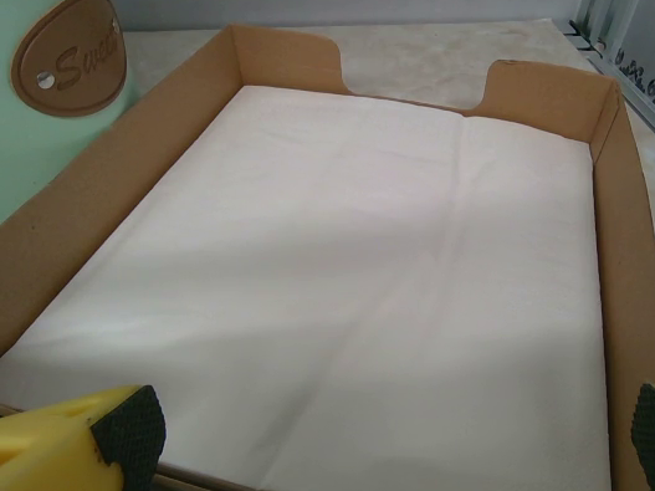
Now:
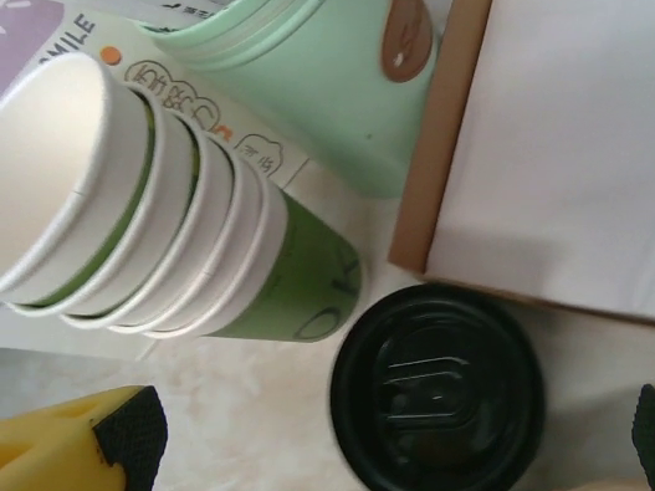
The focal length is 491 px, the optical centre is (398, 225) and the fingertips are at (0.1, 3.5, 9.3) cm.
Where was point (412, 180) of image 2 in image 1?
[16, 238]
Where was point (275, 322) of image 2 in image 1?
out of view
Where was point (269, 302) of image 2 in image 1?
out of view
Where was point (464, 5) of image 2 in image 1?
[180, 90]
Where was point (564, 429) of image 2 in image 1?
out of view
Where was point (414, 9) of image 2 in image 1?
[95, 41]
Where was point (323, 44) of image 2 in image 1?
out of view
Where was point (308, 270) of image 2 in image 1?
out of view
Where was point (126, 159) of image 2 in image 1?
out of view
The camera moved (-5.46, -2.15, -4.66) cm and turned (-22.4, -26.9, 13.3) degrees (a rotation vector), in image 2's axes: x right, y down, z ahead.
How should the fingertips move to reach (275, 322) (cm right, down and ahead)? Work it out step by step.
Same point in image 1: out of view, so can't triangulate
Depth ≈ 22.9 cm
Right of the camera = (x − centre x) × depth / focal length = (275 − 398) × 22.9 / 491 = -5.7 cm
Down from the camera = (y − centre y) × depth / focal length = (322 − 225) × 22.9 / 491 = 4.5 cm
From the fingertips = (right, down, depth) − fingertips = (-5.7, 4.5, 22.9) − (0.1, 3.5, 9.3) = (-5.8, 1.0, 13.6) cm
Would the fingertips close on that exact spot? no
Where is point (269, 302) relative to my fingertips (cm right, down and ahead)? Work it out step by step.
Same point in image 1: out of view, so can't triangulate
Depth ≈ 21.6 cm
Right of the camera = (x − centre x) × depth / focal length = (269 − 398) × 21.6 / 491 = -5.7 cm
Down from the camera = (y − centre y) × depth / focal length = (302 − 225) × 21.6 / 491 = 3.4 cm
From the fingertips = (right, down, depth) − fingertips = (-5.7, 3.4, 21.6) − (0.1, 3.5, 9.3) = (-5.8, -0.1, 12.3) cm
Would the fingertips close on that exact spot? no
